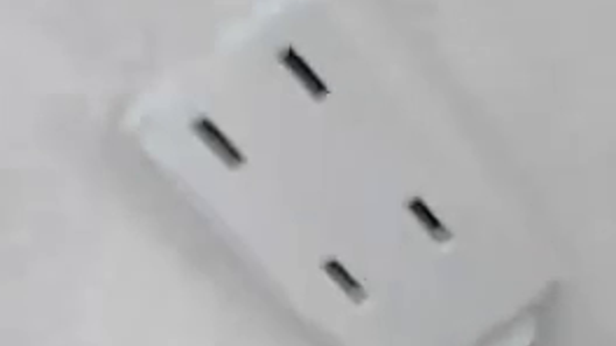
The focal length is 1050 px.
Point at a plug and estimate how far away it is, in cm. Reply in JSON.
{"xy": [414, 227], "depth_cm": 14.3}
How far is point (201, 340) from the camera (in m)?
0.16
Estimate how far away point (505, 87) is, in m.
0.14
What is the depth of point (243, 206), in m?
0.14
